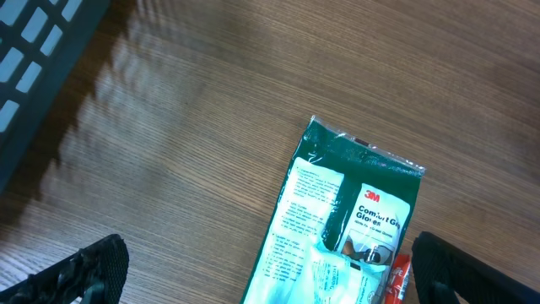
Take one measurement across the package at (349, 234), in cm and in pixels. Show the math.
Physical size ≈ 12.8 cm
Edges: (275, 208), (397, 251)
Apparent size = √((397 − 275)² + (251 − 208)²) = 129 px
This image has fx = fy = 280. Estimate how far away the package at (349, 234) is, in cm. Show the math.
Distance = focal length × physical size / apparent size = 280 × 12.8 / 129 = 27.8 cm
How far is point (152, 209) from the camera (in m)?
0.266
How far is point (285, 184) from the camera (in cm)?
26.8
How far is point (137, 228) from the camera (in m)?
0.262
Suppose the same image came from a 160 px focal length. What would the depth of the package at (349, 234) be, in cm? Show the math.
Distance = focal length × physical size / apparent size = 160 × 12.8 / 129 = 15.9 cm
